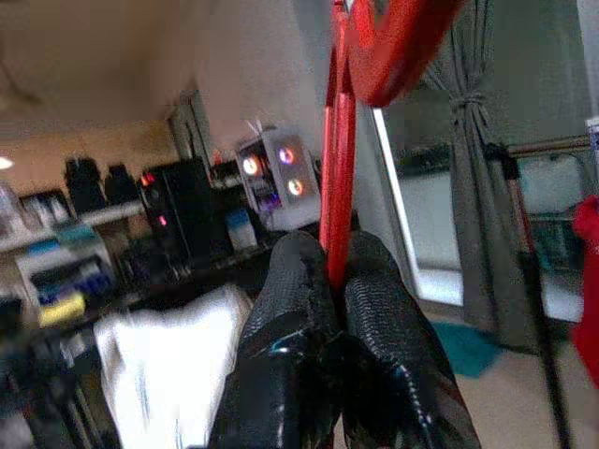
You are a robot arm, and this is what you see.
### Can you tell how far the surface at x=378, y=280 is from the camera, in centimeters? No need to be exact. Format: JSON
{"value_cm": 7}

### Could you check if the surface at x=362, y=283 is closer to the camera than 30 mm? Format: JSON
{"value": false}

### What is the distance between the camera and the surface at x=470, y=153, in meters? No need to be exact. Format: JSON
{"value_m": 1.22}

